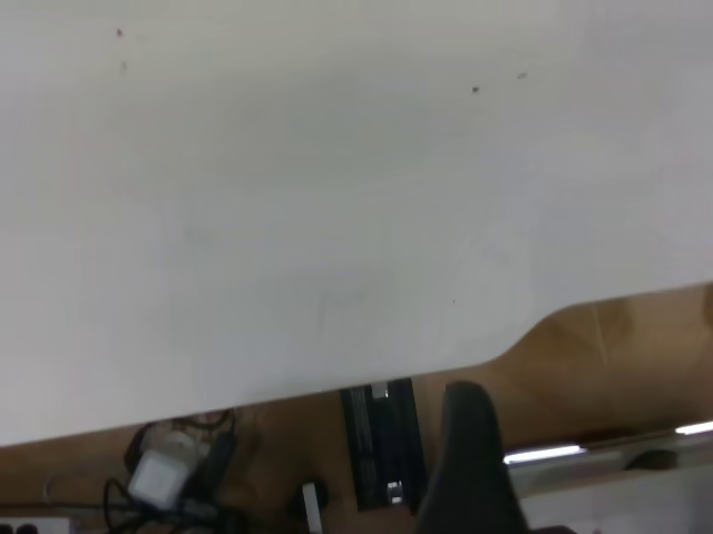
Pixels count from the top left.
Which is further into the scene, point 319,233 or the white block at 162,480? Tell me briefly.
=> That would be the white block at 162,480.
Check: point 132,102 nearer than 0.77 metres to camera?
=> Yes
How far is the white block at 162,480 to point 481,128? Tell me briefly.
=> That's roughly 0.902 metres.
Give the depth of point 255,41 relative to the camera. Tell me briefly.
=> Close to 0.405 metres.
